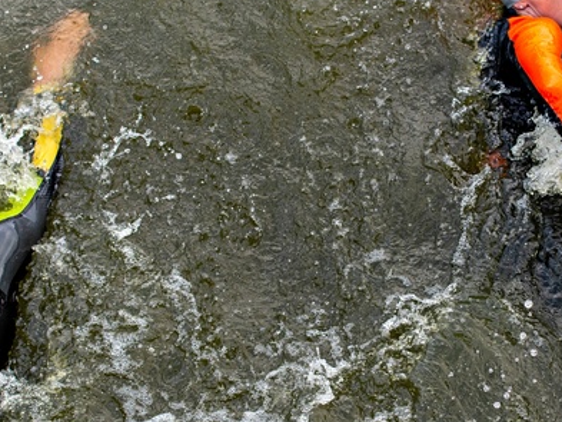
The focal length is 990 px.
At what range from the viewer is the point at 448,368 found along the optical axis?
17.0ft

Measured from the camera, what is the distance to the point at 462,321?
17.5 feet

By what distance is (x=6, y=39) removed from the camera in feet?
20.9

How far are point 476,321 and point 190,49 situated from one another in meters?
2.51

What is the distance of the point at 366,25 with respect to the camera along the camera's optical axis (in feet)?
21.0

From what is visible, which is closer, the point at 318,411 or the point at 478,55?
the point at 318,411

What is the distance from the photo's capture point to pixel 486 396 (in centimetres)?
508

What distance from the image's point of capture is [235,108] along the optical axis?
20.0ft

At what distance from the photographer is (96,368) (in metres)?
5.16

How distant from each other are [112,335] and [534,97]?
259 centimetres

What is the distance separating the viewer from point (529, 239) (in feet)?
18.2

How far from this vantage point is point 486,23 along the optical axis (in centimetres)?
629

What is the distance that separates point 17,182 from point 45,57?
3.37 feet

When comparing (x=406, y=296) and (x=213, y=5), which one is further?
(x=213, y=5)

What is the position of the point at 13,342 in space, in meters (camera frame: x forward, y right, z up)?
(5.23, -1.42, -0.70)

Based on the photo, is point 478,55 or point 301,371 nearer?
point 301,371

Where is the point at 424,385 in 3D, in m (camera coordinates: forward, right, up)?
(5.12, 0.74, -0.91)

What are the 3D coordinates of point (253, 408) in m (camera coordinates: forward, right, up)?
(5.02, -0.14, -1.01)

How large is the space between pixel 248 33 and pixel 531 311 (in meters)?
2.52

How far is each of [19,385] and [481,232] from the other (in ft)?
8.74

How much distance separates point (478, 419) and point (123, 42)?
323 cm
